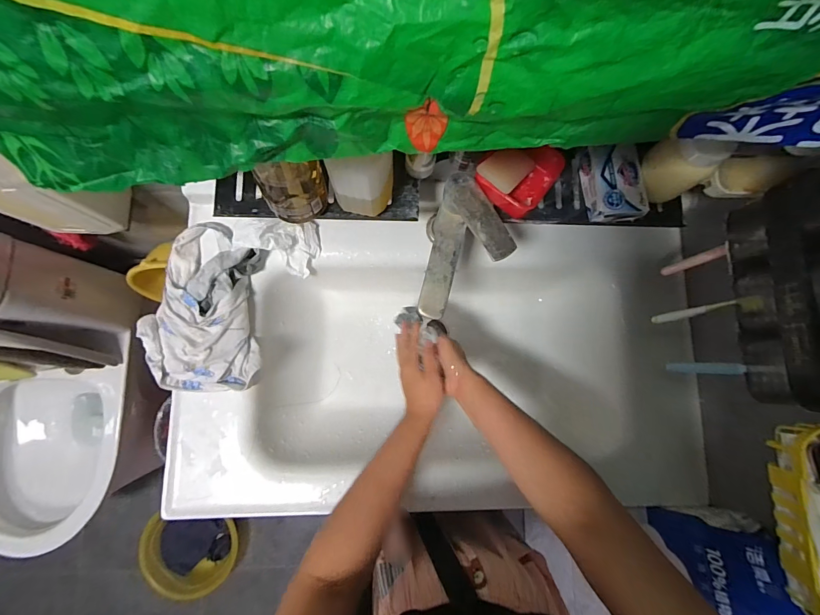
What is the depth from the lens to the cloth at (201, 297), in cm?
54.5
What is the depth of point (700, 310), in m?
0.445
